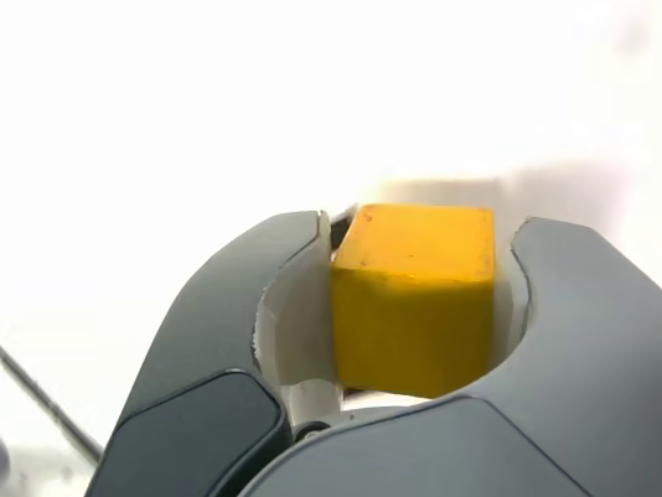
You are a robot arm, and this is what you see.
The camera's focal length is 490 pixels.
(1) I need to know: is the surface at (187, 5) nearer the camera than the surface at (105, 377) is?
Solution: yes
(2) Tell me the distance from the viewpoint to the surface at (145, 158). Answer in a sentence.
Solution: The camera is 242 millimetres from the surface at (145, 158).
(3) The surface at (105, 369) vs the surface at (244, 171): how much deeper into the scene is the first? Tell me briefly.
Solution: 84 millimetres, approximately.
